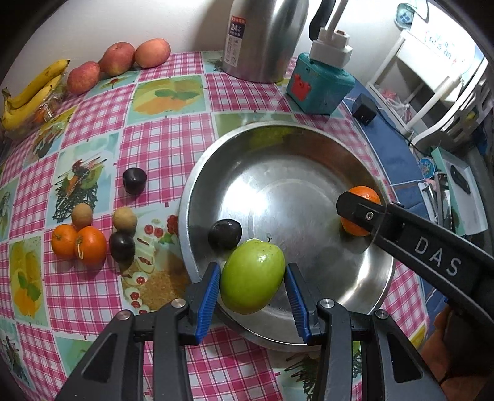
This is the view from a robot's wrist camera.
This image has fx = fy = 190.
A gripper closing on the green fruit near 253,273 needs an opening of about 35 millimeters.
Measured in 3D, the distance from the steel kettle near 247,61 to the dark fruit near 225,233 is 282 millimeters.
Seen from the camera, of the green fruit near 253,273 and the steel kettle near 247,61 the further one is the steel kettle.
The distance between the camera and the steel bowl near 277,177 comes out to 207 millimeters.
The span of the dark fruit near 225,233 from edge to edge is 29 millimeters.
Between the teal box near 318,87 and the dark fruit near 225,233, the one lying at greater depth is the teal box.
